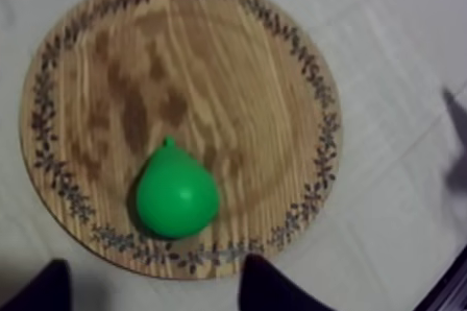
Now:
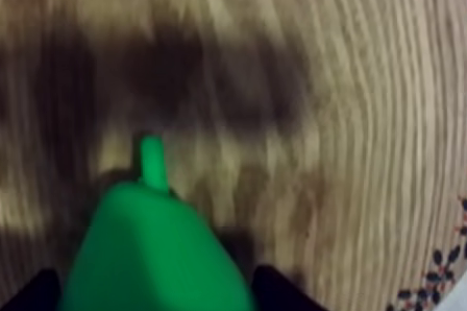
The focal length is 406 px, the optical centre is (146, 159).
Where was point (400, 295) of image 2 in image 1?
[293, 208]
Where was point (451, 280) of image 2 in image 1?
[321, 201]
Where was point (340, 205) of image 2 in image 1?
[250, 163]
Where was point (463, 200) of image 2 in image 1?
[314, 160]
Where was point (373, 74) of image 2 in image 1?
[257, 111]
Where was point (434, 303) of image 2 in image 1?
[315, 214]
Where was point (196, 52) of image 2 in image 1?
[185, 105]
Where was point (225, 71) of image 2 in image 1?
[196, 112]
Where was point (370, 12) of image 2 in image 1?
[254, 87]
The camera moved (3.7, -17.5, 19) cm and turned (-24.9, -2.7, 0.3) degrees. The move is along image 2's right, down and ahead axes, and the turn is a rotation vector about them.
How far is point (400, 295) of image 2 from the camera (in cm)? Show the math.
Match in image 1: (293, 208)
Lens distortion: too large to triangulate
Depth by eye ~ 15.4 cm
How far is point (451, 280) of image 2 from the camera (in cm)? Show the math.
Match in image 1: (321, 201)
Lens distortion: too large to triangulate
Depth by eye ~ 14.9 cm
